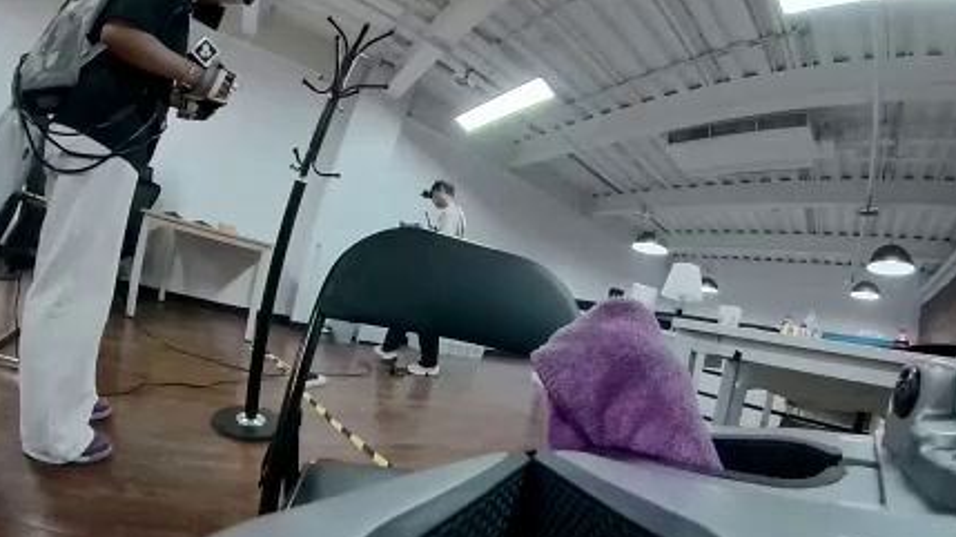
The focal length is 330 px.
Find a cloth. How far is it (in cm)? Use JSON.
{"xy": [622, 388], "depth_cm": 12.0}
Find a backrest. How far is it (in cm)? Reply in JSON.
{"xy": [433, 288], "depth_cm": 51.9}
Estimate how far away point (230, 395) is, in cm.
120.7
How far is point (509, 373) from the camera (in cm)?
360.6
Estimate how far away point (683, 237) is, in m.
5.203
